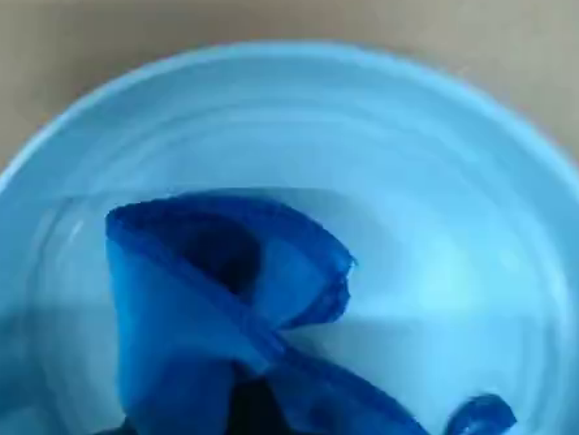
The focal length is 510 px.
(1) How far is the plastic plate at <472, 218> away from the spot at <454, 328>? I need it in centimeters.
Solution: 3.6 cm
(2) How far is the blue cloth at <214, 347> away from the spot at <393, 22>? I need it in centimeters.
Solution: 9.8 cm
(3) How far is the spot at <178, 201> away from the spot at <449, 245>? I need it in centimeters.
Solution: 7.9 cm
